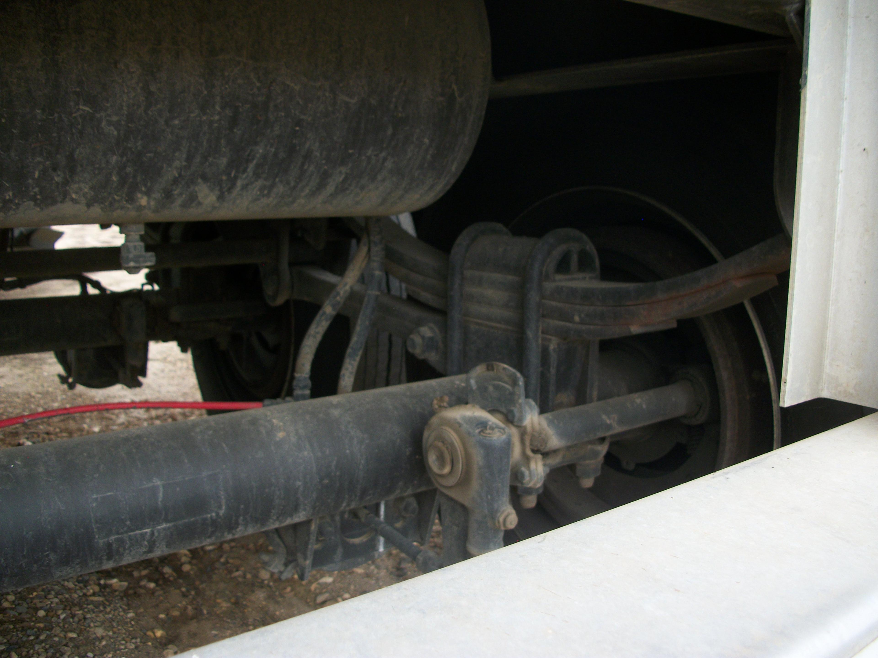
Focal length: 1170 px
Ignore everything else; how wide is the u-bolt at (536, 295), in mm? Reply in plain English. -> The real-world width of the u-bolt at (536, 295) is close to 107 millimeters.
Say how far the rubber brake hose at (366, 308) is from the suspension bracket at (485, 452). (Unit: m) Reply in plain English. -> The distance from the rubber brake hose at (366, 308) to the suspension bracket at (485, 452) is 0.44 meters.
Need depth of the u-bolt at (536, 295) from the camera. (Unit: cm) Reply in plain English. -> Seen from the camera, the u-bolt at (536, 295) lies at a depth of 167 centimeters.
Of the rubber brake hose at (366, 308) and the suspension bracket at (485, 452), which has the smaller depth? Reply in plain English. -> In the depth comparison of the rubber brake hose at (366, 308) and the suspension bracket at (485, 452), the closer one is the suspension bracket.
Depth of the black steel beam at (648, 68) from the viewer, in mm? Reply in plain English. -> The estimated depth of the black steel beam at (648, 68) from the camera is 1621 millimeters.
